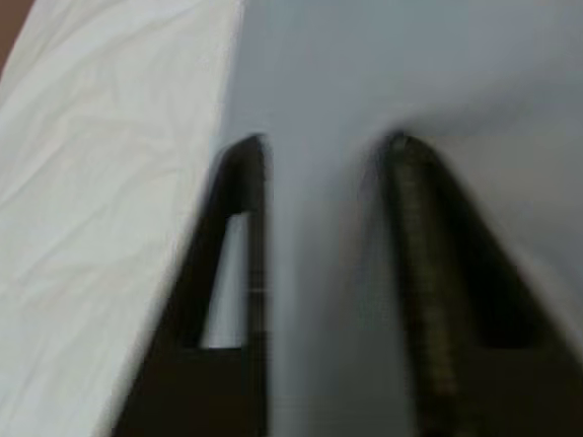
| more distant: the spot at column 83, row 369 or the spot at column 116, row 94 | the spot at column 116, row 94 |
| the spot at column 30, row 419 camera depth | 533mm |
| depth offset the spot at column 32, row 71 relative to the spot at column 56, row 375 | 197mm |
| the spot at column 112, row 132 camera range | 615mm |
| the spot at column 190, row 145 depth | 554mm |
